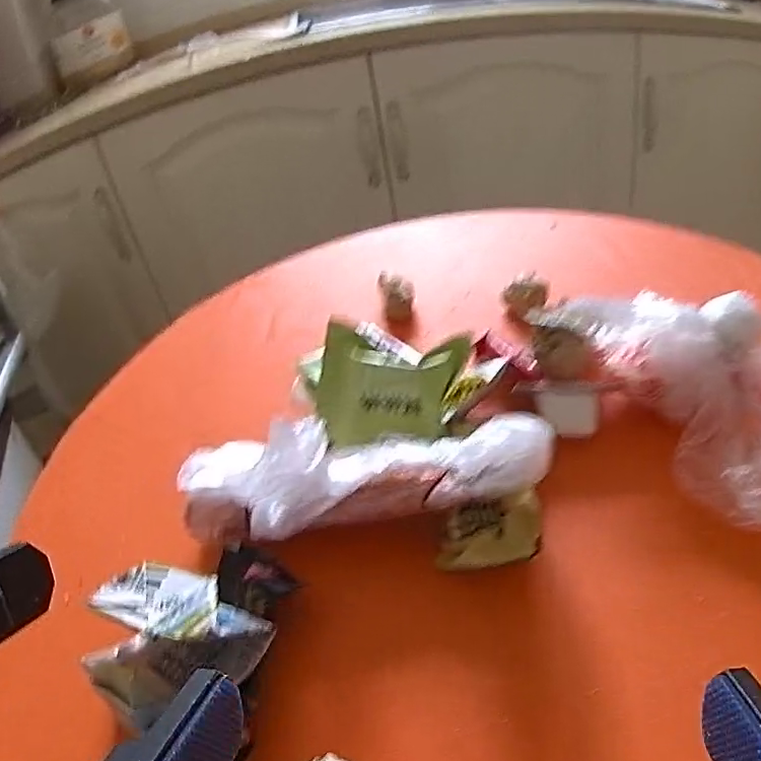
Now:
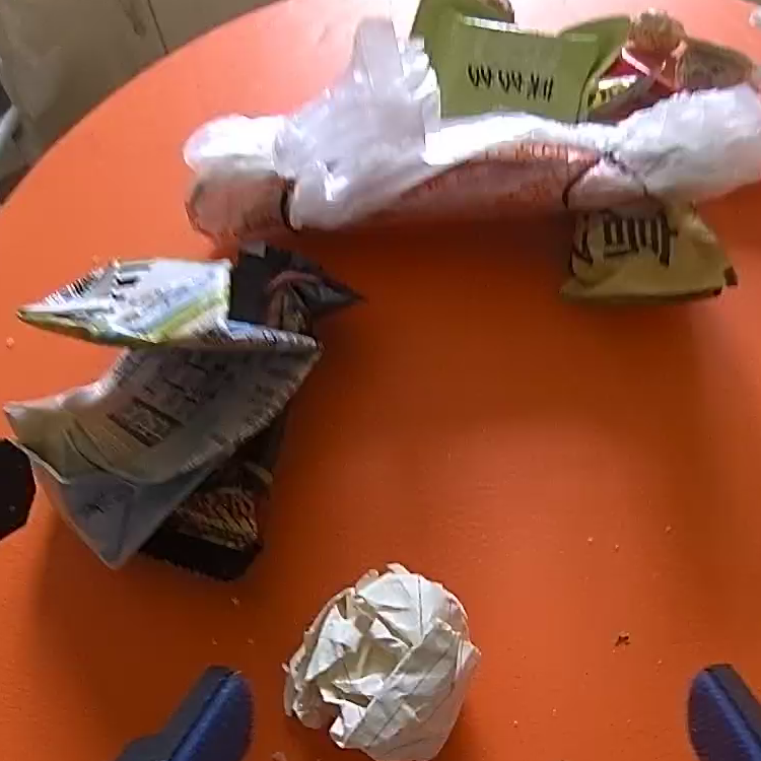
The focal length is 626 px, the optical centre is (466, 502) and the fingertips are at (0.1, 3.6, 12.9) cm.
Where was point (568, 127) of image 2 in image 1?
[427, 445]
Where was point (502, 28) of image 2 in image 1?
[381, 363]
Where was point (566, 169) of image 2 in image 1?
[422, 487]
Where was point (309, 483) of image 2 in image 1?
[279, 711]
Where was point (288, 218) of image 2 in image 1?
[250, 533]
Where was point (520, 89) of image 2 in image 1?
[397, 411]
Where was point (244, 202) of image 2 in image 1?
[221, 517]
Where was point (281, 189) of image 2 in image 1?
[244, 512]
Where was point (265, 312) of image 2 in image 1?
[243, 597]
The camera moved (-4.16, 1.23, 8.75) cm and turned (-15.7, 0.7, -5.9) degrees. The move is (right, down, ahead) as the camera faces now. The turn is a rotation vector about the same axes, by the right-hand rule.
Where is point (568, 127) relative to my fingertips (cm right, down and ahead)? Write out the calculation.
Match in image 1: (427, 445)
Lens distortion: too large to triangulate
Depth ~ 14.2 cm
Right of the camera ~ 2.7 cm
Down from the camera ~ -9.9 cm
From the fingertips = (right, down, depth) - fingertips = (2.7, -9.9, 14.2) - (0.1, 3.6, 12.9) = (2.6, -13.5, 1.3) cm
Between the fingers? no
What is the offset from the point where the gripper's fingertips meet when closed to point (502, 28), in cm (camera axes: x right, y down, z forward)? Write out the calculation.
Match in image 1: (381, 363)
Lens distortion: too large to triangulate
Depth ~ 15.6 cm
Right of the camera ~ 1.2 cm
Down from the camera ~ -15.0 cm
From the fingertips = (right, down, depth) - fingertips = (1.2, -15.0, 15.6) - (0.1, 3.6, 12.9) = (1.1, -18.6, 2.7) cm
Between the fingers? no
